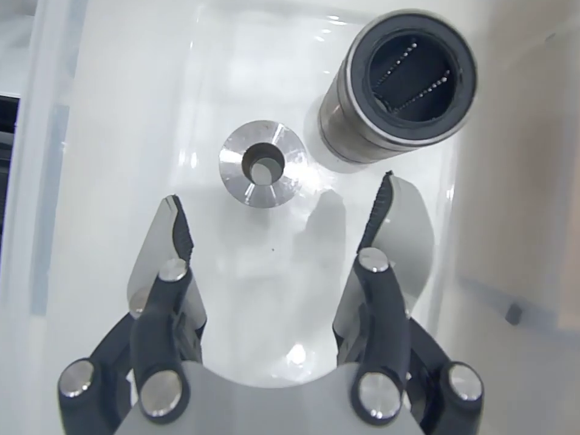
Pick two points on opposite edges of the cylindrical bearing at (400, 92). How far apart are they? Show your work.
Physical size ≈ 4.9 cm
Edges: (342, 63), (461, 124)
Size in pixels = √((461 − 342)² + (124 − 63)²) = 134 px
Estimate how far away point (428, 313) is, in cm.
17.3
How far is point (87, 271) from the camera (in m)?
0.169
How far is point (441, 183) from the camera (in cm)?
17.4
